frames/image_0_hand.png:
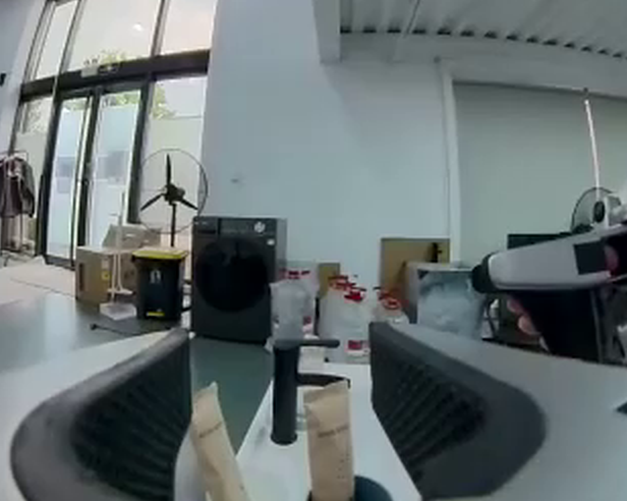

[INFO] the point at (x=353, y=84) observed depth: 2.53 m
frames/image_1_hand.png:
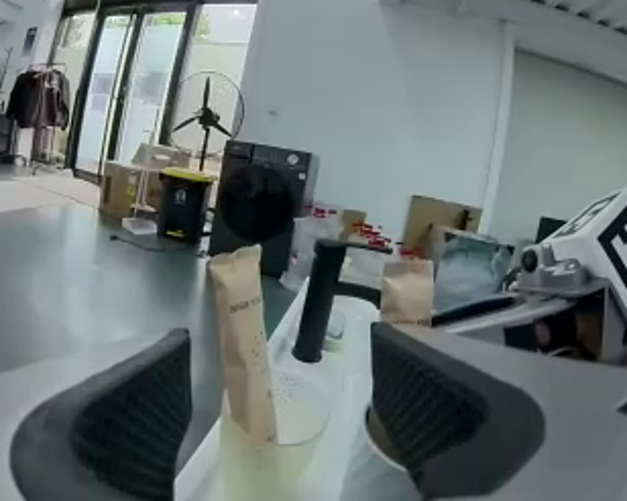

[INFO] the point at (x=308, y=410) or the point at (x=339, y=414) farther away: the point at (x=339, y=414)
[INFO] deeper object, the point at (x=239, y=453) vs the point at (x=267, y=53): the point at (x=267, y=53)
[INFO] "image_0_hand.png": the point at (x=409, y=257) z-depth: 2.60 m
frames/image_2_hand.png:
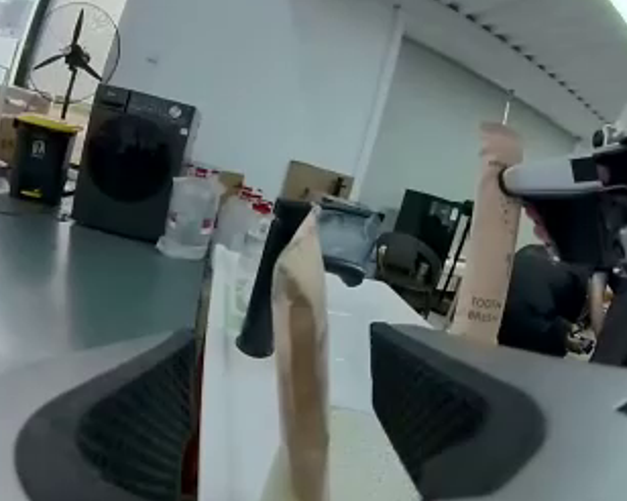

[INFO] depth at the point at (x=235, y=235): 1.72 m
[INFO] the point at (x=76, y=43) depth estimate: 1.45 m
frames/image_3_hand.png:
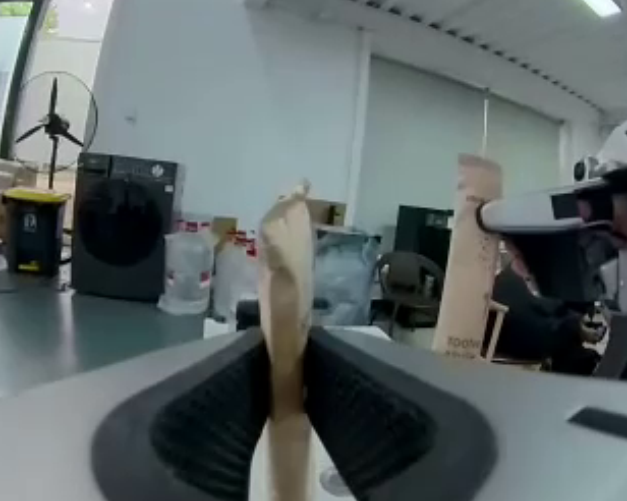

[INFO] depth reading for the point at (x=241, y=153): 2.36 m
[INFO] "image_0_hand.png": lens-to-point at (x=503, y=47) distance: 2.33 m
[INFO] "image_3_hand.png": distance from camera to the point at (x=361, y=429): 0.09 m
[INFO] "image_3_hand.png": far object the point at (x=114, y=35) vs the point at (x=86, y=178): the point at (x=114, y=35)
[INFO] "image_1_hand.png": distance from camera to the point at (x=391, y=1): 2.07 m
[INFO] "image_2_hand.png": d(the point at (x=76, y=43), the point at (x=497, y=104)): 4.20 m
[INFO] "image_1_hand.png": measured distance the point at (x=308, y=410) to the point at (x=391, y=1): 2.98 m
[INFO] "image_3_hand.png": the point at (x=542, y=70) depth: 2.96 m
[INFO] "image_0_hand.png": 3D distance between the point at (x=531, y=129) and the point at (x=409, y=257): 1.83 m
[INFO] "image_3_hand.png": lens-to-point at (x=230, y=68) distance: 2.16 m
